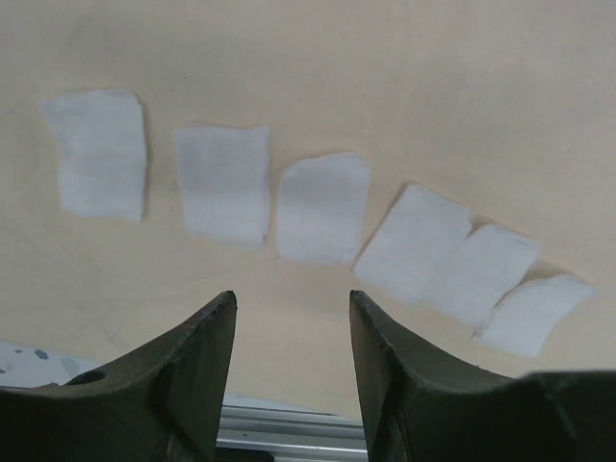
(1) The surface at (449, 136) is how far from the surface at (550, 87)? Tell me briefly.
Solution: Straight line: 0.054 m.
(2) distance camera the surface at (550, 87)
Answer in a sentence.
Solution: It's about 0.187 m away.
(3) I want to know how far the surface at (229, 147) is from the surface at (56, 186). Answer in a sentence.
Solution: The distance is about 0.100 m.
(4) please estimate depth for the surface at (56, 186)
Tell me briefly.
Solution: Estimated at 0.203 m.
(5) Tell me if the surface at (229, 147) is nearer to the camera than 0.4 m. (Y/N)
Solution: Y
